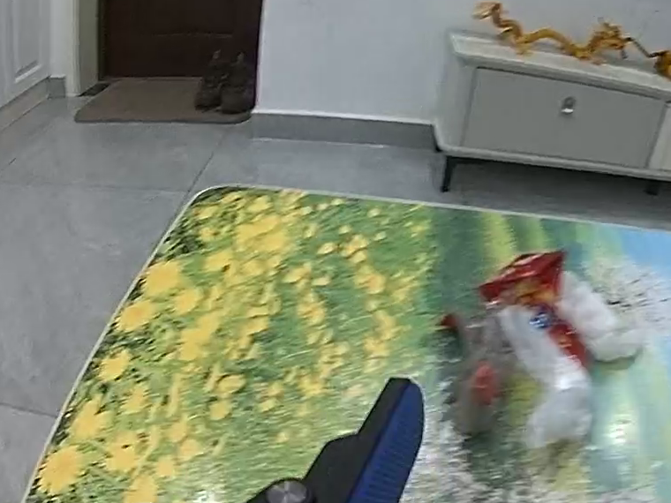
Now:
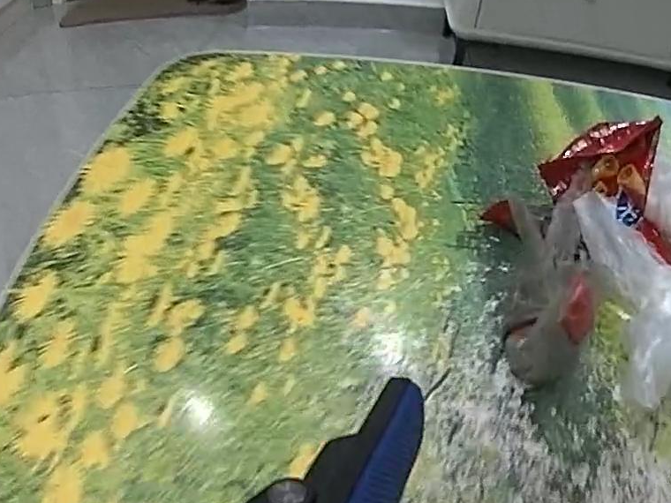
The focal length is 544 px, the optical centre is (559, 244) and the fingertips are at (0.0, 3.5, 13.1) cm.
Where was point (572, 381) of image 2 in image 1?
[496, 435]
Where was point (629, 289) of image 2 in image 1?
[537, 373]
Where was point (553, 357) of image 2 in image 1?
[480, 418]
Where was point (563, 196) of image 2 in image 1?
[496, 308]
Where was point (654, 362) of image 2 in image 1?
[543, 422]
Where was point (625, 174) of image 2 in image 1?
[542, 291]
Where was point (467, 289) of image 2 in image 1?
[427, 374]
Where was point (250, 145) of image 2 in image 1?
[271, 266]
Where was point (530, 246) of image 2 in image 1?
[473, 344]
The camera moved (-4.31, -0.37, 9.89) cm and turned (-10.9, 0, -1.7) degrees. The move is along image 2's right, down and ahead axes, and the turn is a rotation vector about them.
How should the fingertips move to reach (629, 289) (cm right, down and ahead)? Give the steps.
Same point in image 1: (537, 373)
Lens distortion: small
Without the rotation = (537, 373) rotated by (10.9, 0, 1.7) degrees = (535, 267)
Parallax in x = 535 - 629 = -94 px
Pixels from centre = 535 - 559 = -24 px
Depth = (focal length * move right - pixels from centre * move ahead) / parallax = (544 * (-4.31) - (-24) * 9.89) / (-94) = (-2344.64 - (-237.36)) / (-94) = -2107.28 / (-94) = 22.4 cm
Right of the camera = (x - centre x) * depth / focal length = (629 - 559) * 22.4 / 544 = 2.9 cm
Down from the camera = (y - centre y) * depth / focal length = (289 - 244) * 22.4 / 544 = 1.9 cm
From the fingertips = (right, down, depth) - fingertips = (2.9, 1.9, 22.4) - (0.0, 3.5, 13.1) = (2.9, -1.6, 9.3) cm
Between the fingers? no
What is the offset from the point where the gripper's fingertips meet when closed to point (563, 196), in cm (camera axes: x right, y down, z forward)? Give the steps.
Same point in image 1: (496, 308)
Lens distortion: small
Without the rotation = (496, 308) rotated by (10.9, 0, 1.7) degrees = (496, 202)
Parallax in x = 496 - 563 = -67 px
Pixels from centre = 496 - 559 = -63 px
Depth = (focal length * move right - pixels from centre * move ahead) / parallax = (544 * (-4.31) - (-63) * 9.89) / (-67) = (-2344.64 - (-623.07)) / (-67) = -1721.57 / (-67) = 25.7 cm
Right of the camera = (x - centre x) * depth / focal length = (563 - 559) * 25.7 / 544 = 0.2 cm
Down from the camera = (y - centre y) * depth / focal length = (196 - 244) * 25.7 / 544 = -2.3 cm
From the fingertips = (right, down, depth) - fingertips = (0.2, -2.3, 25.7) - (0.0, 3.5, 13.1) = (0.2, -5.8, 12.6) cm
Between the fingers? no
